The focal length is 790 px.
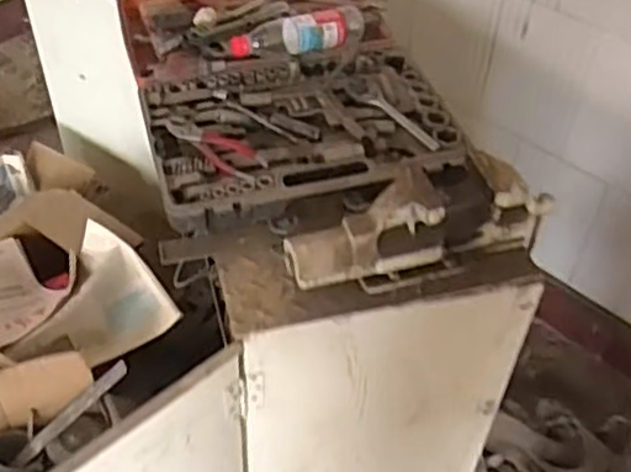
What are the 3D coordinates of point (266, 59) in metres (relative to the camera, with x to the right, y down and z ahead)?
(-0.084, -0.304, 1.347)

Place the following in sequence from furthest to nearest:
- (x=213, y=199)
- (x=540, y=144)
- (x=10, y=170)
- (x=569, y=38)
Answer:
(x=10, y=170), (x=540, y=144), (x=569, y=38), (x=213, y=199)

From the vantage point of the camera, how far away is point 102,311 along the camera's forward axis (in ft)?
5.010

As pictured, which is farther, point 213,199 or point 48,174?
point 48,174

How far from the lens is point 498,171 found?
3.379 feet

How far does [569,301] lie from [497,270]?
95.3 centimetres

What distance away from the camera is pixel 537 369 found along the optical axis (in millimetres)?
1925

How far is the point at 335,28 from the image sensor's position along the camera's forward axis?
1.341 metres

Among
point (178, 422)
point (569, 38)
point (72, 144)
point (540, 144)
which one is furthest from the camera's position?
point (72, 144)

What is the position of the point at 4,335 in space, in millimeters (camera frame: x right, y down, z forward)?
(-593, 191, 1483)

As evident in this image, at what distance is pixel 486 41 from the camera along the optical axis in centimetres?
165.0

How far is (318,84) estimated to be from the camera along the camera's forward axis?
4.318 feet

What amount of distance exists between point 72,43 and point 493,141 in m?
1.019

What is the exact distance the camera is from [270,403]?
1143 millimetres

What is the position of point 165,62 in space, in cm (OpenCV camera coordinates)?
(-25.5, -29.6, 132.3)

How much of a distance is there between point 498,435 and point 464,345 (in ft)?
2.036

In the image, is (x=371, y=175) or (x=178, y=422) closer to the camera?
(x=178, y=422)

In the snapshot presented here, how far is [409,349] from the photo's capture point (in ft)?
3.700

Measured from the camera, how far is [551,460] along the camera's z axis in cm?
180.5

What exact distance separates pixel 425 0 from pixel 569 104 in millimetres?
386

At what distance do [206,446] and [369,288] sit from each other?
324 mm

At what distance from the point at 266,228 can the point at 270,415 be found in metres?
0.278

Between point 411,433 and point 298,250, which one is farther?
point 411,433
